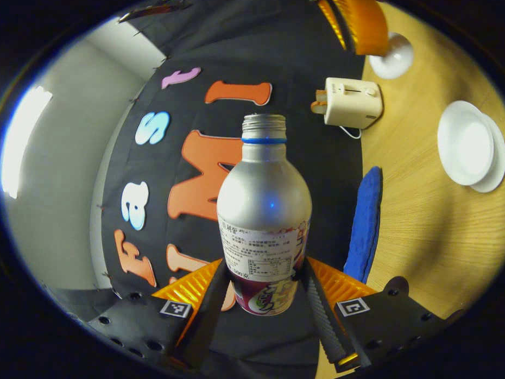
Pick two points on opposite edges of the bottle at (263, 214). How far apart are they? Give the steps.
Physical size ≈ 5.2 cm
Opposite edges: (217, 214), (310, 214)
Apparent size = 310 − 217 = 93 px
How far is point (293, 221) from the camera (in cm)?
8.8
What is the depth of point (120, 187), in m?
0.620
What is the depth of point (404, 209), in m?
0.202
